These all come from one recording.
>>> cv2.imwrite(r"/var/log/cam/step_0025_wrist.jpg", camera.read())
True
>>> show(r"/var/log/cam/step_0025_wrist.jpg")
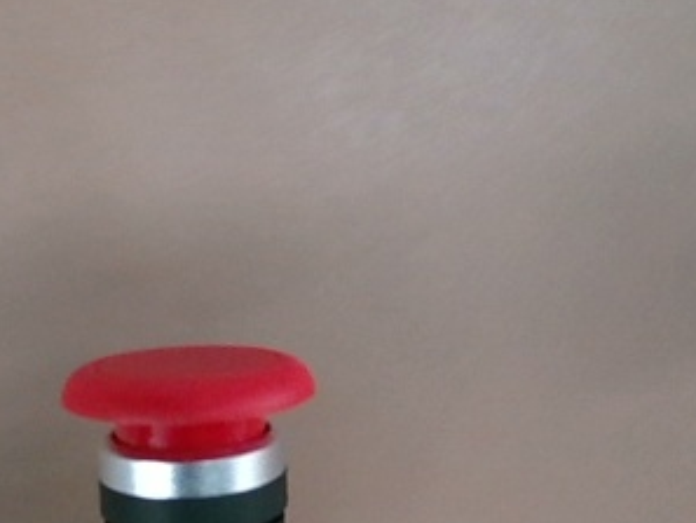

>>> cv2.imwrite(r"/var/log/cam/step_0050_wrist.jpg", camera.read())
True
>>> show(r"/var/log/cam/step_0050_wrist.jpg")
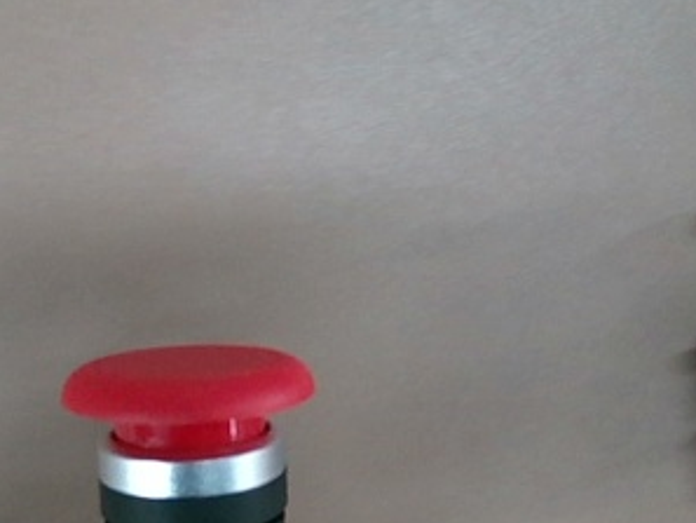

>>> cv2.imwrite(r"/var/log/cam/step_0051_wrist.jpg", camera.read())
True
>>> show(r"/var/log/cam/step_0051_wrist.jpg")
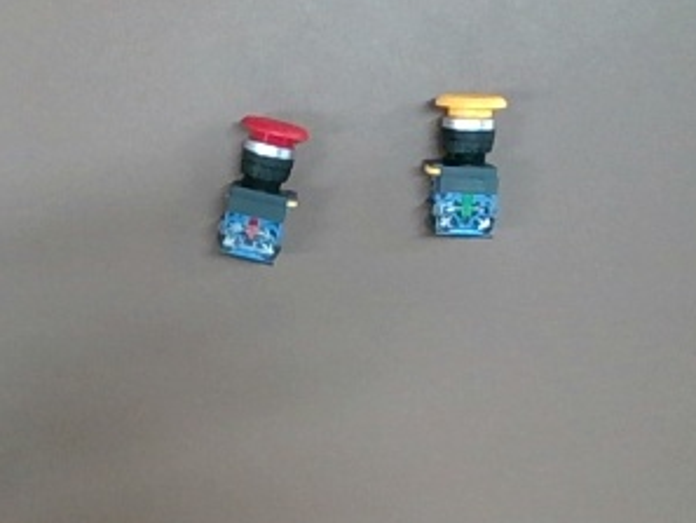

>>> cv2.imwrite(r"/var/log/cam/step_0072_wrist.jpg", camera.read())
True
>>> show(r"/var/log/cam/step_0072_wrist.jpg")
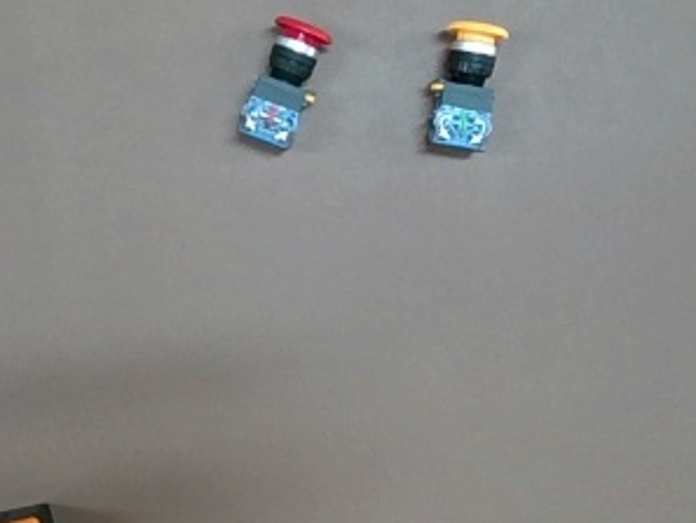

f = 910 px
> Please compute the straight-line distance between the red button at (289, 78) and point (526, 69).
about 15.5 cm
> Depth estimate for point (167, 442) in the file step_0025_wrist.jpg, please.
about 13.2 cm
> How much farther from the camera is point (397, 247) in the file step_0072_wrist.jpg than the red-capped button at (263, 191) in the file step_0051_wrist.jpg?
10.2 cm
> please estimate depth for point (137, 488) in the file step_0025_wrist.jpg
about 12.9 cm
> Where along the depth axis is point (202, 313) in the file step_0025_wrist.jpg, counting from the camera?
about 32.9 cm
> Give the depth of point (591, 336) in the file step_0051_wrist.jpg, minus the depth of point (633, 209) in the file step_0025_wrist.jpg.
22.0 cm
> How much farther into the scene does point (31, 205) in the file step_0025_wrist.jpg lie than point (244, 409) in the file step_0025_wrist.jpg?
about 18.6 cm
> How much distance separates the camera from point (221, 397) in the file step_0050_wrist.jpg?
about 13.2 cm
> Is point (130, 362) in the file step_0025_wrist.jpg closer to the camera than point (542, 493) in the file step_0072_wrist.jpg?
yes
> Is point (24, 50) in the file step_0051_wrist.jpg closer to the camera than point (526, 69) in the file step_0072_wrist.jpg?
yes
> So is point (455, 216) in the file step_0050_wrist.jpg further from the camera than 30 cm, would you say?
no
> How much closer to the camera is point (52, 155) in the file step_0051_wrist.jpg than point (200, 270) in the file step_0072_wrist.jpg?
8.6 cm
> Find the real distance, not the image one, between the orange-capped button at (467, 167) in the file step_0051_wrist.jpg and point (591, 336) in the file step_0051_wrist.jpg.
about 13.6 cm
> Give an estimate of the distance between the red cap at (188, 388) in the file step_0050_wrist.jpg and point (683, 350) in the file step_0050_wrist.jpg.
about 15.4 cm
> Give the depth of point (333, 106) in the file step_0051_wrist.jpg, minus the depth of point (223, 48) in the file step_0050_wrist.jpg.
30.4 cm
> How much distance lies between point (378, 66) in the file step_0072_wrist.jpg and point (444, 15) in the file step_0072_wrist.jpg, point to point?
about 5.3 cm
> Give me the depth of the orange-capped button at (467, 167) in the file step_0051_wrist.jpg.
about 50.9 cm
